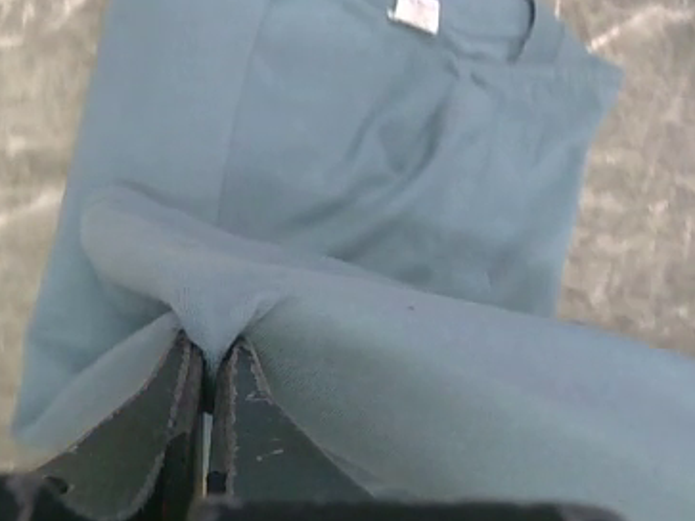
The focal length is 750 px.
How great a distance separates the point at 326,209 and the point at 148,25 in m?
0.122

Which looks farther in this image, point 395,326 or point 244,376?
point 395,326

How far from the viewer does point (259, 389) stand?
11.1 centimetres

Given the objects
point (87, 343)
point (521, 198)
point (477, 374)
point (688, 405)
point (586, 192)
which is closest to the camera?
point (477, 374)

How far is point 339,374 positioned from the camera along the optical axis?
0.163m

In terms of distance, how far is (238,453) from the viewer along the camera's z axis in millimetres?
85

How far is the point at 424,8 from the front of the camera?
408mm

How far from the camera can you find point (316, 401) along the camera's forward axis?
0.163 m

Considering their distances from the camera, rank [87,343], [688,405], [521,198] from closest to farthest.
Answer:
[688,405] < [87,343] < [521,198]

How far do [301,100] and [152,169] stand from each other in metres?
0.086

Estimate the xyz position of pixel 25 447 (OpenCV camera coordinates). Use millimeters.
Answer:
(-135, 79, 299)

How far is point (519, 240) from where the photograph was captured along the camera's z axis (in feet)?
1.416

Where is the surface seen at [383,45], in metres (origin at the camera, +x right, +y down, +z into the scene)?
(0.018, -0.113, 0.398)

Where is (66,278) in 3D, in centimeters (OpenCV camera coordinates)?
(-11.8, 0.8, 30.3)

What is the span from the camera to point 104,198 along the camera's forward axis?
1.005 ft

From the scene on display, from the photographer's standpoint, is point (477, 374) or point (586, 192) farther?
point (586, 192)

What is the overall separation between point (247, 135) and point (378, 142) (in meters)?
0.072

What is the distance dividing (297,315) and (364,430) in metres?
0.034

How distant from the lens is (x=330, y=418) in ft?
0.544

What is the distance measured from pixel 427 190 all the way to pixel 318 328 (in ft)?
0.832

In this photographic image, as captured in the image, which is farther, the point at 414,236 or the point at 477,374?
the point at 414,236

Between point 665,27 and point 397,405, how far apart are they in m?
0.423

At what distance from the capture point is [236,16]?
359mm
